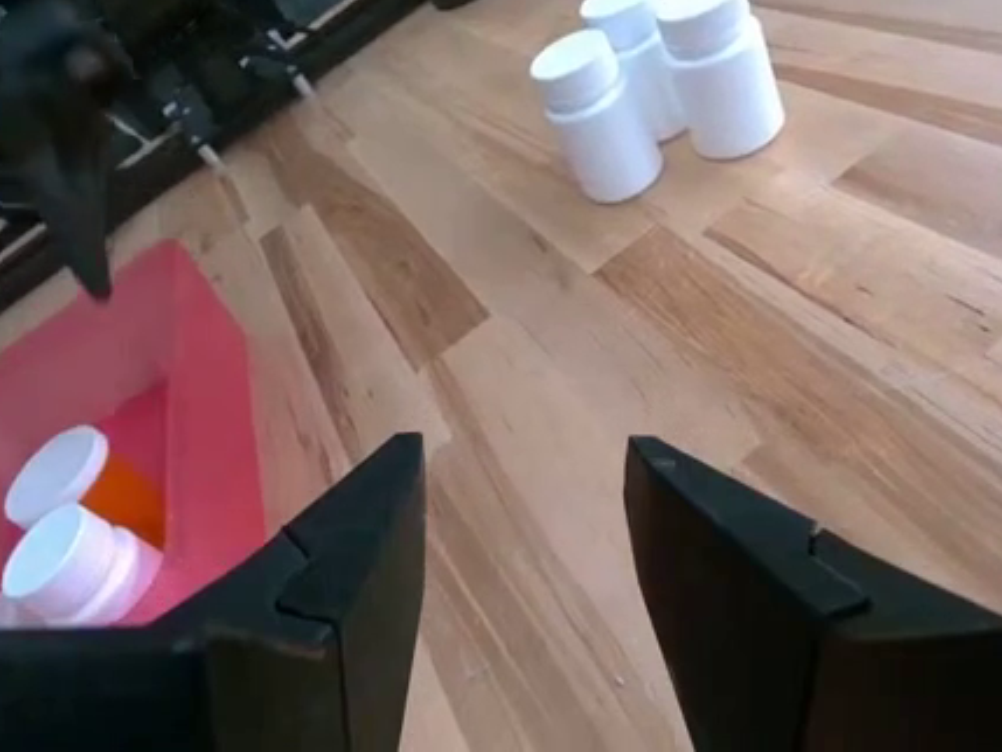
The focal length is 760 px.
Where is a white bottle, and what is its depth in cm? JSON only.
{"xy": [708, 24], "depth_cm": 29.9}
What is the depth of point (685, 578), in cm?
8.2
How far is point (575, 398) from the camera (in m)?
0.291
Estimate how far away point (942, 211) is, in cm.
26.6
